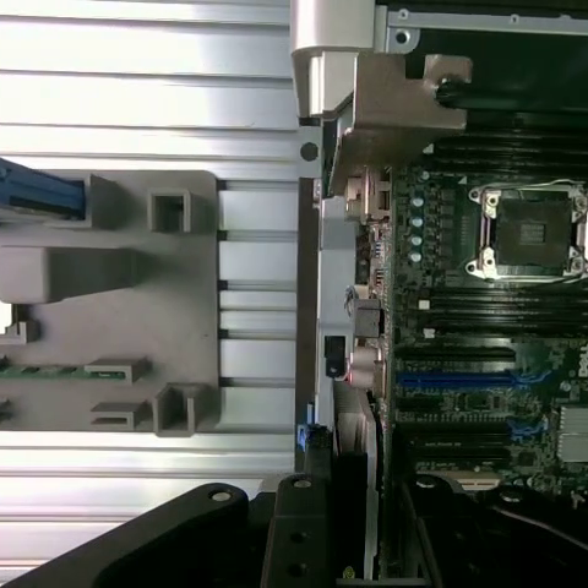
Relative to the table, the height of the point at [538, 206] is 1.8 cm.
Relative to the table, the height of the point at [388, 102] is 27.9 cm.
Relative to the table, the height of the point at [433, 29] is 16.4 cm.
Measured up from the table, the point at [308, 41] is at 16.5 cm.
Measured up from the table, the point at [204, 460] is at 0.0 cm.
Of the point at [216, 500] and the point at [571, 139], the point at [571, 139] is lower.
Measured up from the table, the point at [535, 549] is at 29.9 cm.
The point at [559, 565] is 30.4 cm above the table.
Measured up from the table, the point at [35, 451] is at 0.0 cm.
